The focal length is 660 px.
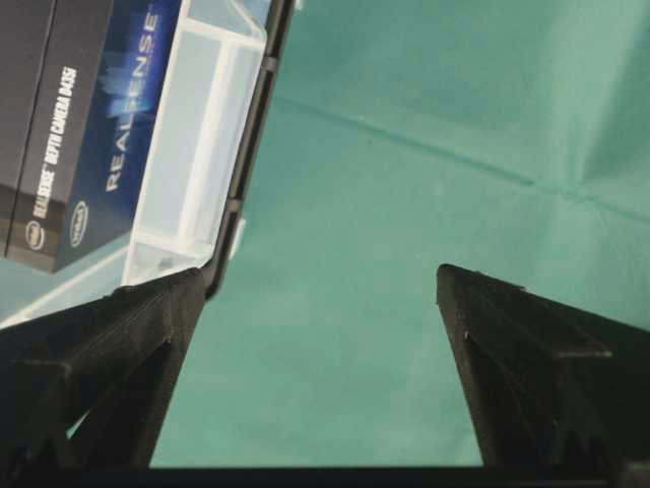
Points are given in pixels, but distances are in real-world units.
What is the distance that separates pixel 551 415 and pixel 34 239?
0.231 m

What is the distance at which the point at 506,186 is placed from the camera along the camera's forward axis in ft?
1.206

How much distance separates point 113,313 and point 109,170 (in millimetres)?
194

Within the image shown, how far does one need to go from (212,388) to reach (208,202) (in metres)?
0.219

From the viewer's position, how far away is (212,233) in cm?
22.9

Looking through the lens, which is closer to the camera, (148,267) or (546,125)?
(148,267)

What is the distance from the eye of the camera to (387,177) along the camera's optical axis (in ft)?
1.226

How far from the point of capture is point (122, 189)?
1.059ft

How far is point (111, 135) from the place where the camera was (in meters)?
0.286

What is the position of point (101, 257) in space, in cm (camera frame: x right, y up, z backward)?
(-10.6, -0.2, -31.8)

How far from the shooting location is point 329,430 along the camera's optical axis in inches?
16.30

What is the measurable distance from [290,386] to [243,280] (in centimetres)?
7.3

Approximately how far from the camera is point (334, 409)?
410 mm

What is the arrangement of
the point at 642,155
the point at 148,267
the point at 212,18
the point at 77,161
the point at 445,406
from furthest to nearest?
the point at 445,406 → the point at 642,155 → the point at 77,161 → the point at 148,267 → the point at 212,18

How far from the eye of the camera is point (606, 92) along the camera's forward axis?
0.350 meters

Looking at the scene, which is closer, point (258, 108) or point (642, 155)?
point (258, 108)

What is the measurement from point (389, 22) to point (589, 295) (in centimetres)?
18.9

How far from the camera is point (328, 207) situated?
0.381 metres

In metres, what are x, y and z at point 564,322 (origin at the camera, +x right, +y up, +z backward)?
(0.040, -0.011, -0.108)

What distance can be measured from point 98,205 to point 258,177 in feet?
0.351

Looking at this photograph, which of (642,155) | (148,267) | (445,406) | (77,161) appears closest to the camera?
(148,267)

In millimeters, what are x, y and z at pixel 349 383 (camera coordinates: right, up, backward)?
(18, -80, -405)

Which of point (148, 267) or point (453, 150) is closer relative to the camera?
point (148, 267)
